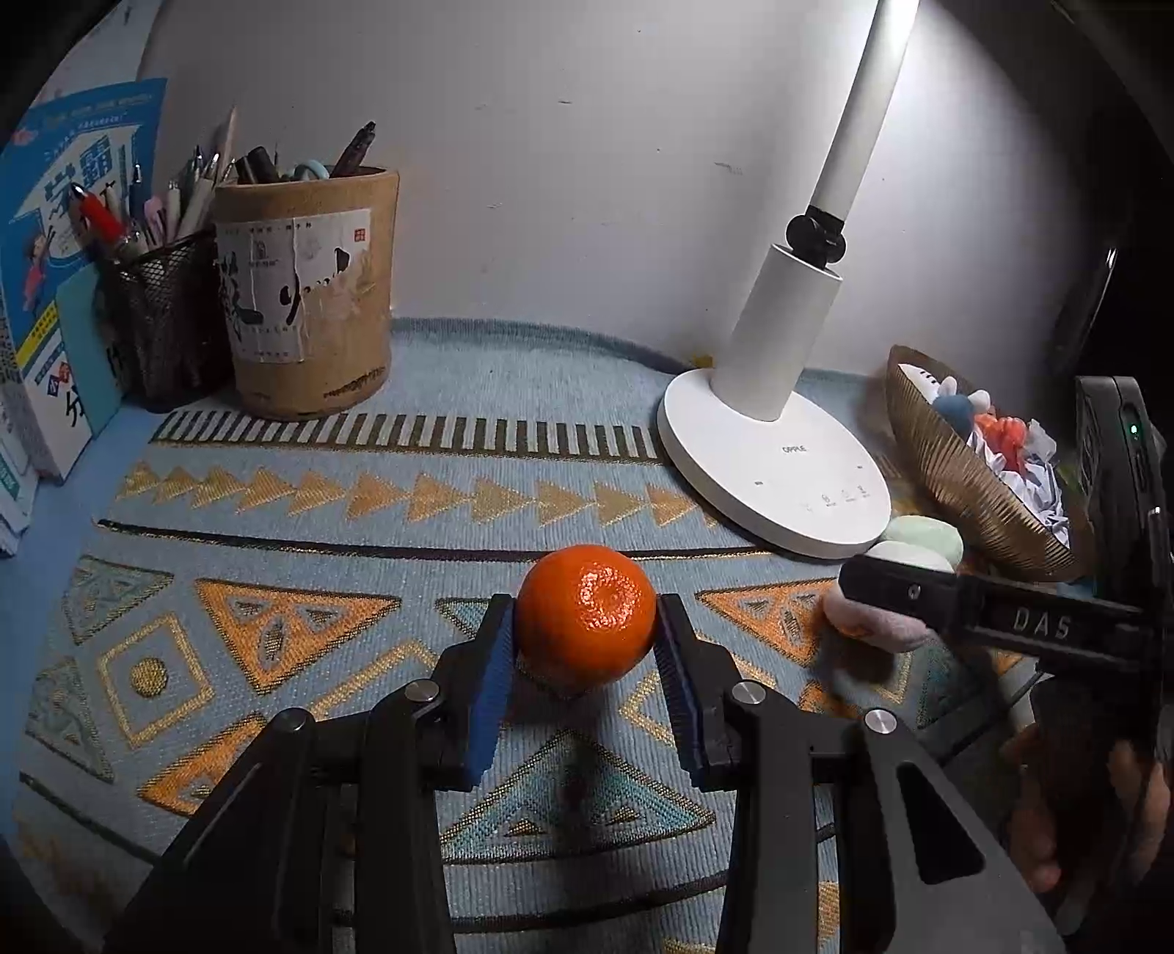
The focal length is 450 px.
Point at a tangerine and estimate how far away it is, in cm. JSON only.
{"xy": [588, 617], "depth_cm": 10.3}
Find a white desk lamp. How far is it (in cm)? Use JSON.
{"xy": [770, 455], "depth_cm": 23.4}
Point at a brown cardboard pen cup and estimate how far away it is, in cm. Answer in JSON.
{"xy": [308, 293], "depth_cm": 15.9}
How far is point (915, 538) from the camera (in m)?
0.190
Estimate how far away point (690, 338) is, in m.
0.309
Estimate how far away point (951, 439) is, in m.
0.209
